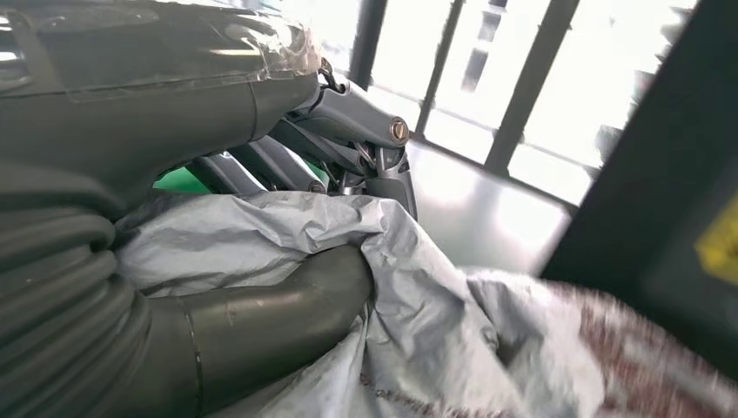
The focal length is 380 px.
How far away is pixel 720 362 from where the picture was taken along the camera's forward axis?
0.651 ft

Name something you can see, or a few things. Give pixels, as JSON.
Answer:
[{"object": "grey film", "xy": [435, 321]}]
